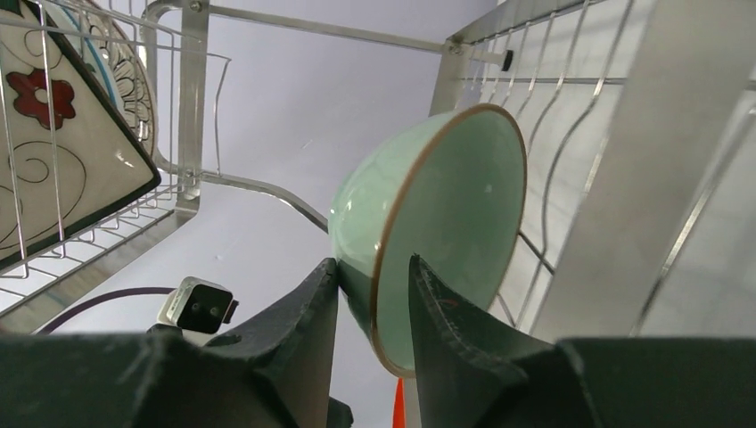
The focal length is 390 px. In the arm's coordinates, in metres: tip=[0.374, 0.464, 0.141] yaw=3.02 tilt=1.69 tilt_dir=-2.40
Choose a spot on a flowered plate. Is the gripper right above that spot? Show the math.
Flowered plate: pixel (106, 171)
Spot straight below the gripper: (681, 317)
Gap right in the picture ≈ -0.005 m
Gap up in the picture ≈ 0.123 m
Picture right, in the arm's axes = (cos(yaw), sin(yaw)) = (cos(3.02), sin(3.02)) = (-0.993, 0.121)
Picture up, in the arm's axes = (-sin(yaw), cos(yaw)) = (-0.121, -0.993)
Move = gap right × picture right + gap up × picture up = -0.005 × (-0.993, 0.121) + 0.123 × (-0.121, -0.993) = (-0.010, -0.123) m
Target = tip + move = (0.374, 0.464) + (-0.010, -0.123) = (0.364, 0.341) m
Length of the move = √((-0.010)² + (-0.123)²) = 0.123 m
Lined up (within 0.02 m)? 0.123 ≥ 0.02, so no
